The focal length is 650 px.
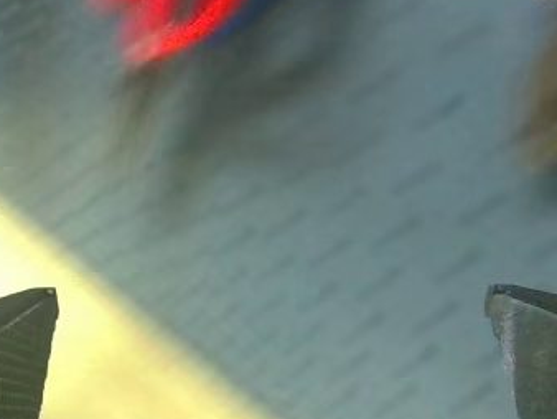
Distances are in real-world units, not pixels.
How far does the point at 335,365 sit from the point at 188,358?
96 mm

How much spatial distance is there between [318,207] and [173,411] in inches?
5.86

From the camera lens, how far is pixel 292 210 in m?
0.288

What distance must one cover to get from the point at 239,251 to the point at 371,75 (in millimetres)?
119

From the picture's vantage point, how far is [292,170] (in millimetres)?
278

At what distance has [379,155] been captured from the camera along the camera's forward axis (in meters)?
0.250

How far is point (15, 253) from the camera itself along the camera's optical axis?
0.423 metres

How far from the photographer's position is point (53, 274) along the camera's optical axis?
41.0cm

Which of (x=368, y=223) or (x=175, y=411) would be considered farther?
(x=175, y=411)

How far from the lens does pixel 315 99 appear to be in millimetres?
257

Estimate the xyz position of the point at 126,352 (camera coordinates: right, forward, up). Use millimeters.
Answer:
(-89, 368, -84)

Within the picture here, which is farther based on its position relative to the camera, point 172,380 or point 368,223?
point 172,380

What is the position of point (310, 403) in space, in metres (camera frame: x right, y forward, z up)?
(0.016, 0.335, -0.101)

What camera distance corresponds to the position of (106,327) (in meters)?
0.381

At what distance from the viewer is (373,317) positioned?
287 millimetres

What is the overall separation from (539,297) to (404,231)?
0.158 meters

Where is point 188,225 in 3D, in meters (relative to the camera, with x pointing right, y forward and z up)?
(-0.047, 0.337, -0.008)

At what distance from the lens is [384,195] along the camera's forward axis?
255mm

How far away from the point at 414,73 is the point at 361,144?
3.4 cm

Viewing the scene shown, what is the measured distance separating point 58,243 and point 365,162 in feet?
0.832
